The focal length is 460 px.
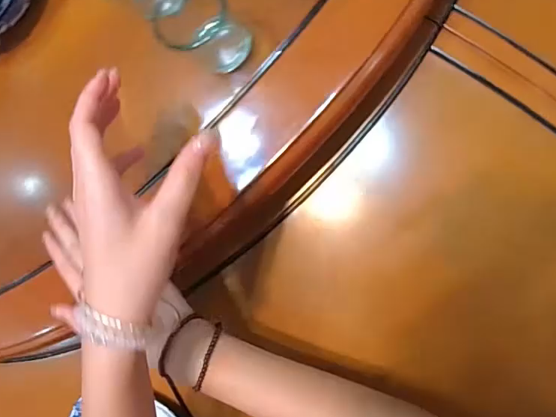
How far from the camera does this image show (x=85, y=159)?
0.217m

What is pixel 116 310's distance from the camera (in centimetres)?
21.6

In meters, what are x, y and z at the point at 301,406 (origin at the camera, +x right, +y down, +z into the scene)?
(0.016, 0.133, 0.287)

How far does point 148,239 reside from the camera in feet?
0.716

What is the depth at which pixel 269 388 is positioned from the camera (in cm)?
29.5

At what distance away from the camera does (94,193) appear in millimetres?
214

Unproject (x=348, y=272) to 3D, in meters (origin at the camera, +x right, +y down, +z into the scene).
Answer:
(0.059, 0.054, 0.384)

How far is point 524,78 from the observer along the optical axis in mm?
341

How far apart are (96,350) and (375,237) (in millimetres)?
249

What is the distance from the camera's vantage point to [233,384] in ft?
0.984

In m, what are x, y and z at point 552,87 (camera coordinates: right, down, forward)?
(0.236, -0.102, 0.333)

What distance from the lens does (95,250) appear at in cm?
21.7

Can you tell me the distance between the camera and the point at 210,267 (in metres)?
0.387
